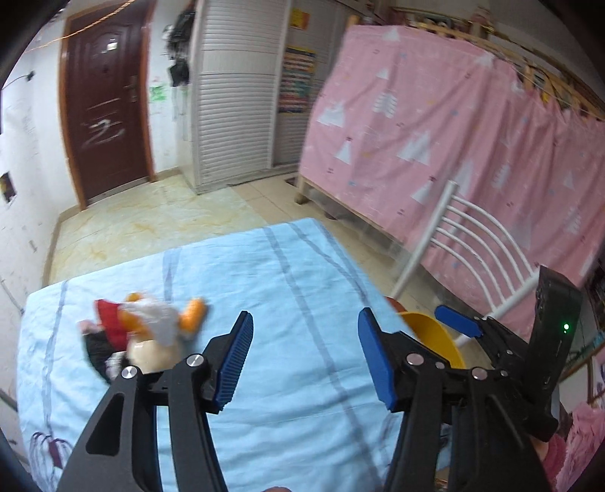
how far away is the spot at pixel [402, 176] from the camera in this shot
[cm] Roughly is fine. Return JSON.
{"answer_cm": 119}
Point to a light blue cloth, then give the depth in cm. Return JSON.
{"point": [287, 272], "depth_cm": 32}
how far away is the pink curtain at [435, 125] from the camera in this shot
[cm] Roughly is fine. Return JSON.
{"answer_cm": 96}
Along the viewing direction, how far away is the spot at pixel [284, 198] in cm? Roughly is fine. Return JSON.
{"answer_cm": 193}
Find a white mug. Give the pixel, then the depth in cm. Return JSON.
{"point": null, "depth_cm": null}
